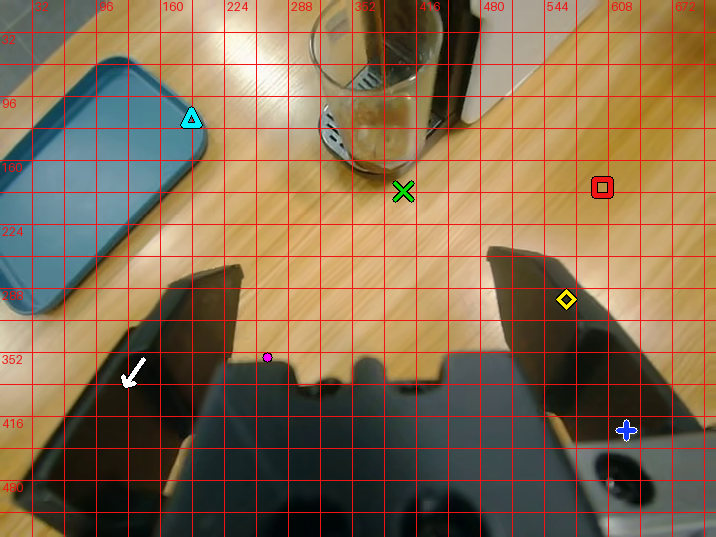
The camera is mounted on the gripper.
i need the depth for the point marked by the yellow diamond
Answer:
0.081 m
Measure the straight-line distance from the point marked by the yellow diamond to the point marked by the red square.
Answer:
0.236 m
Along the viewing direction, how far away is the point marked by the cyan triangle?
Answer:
0.309 m
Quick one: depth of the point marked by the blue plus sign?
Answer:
0.067 m
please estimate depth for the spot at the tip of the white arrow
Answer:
0.069 m
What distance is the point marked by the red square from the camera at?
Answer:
0.257 m
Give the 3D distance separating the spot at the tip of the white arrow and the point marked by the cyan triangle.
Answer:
0.321 m
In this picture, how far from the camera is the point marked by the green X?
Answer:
0.275 m
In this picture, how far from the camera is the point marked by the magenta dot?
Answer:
0.261 m
